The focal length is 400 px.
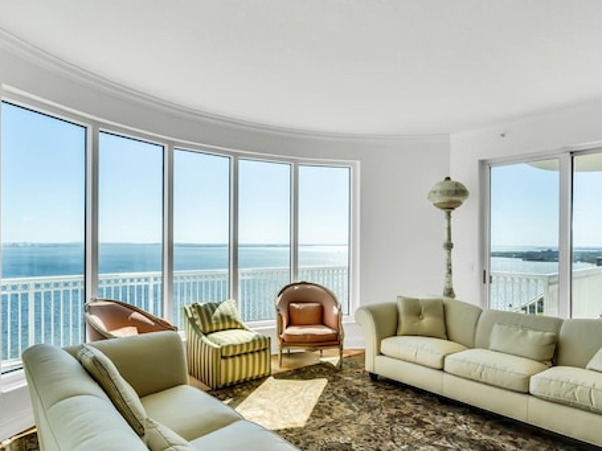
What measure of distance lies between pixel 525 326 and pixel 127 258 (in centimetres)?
400

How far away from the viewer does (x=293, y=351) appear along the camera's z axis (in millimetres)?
5274

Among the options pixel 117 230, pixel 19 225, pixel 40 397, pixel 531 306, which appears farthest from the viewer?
pixel 531 306

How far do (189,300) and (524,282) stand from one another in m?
4.26

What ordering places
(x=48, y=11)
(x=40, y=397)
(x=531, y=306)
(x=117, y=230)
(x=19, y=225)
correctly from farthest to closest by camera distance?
(x=531, y=306), (x=117, y=230), (x=19, y=225), (x=48, y=11), (x=40, y=397)

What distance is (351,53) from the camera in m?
3.21

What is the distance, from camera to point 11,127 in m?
3.10

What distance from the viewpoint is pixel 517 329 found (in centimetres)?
361

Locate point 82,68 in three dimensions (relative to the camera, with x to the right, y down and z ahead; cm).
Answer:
(-187, -134, 333)

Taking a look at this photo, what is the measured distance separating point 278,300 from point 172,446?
3510 millimetres

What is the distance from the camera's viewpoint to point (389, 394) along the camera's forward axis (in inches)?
150

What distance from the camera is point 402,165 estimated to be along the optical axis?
598 cm

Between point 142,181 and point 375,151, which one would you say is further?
point 375,151

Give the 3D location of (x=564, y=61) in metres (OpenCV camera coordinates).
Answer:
(2.11, -1.32, 3.47)

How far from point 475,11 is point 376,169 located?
333 centimetres

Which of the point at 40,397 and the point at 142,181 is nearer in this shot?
the point at 40,397

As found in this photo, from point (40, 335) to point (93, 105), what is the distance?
2.29 meters

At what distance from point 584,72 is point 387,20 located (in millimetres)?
2123

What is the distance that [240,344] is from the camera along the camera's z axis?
12.6 ft

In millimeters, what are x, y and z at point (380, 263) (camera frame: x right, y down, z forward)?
(1136, 568, 5890)

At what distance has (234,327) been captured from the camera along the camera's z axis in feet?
14.1

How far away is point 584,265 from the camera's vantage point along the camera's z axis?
475cm

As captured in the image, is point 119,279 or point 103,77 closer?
point 103,77
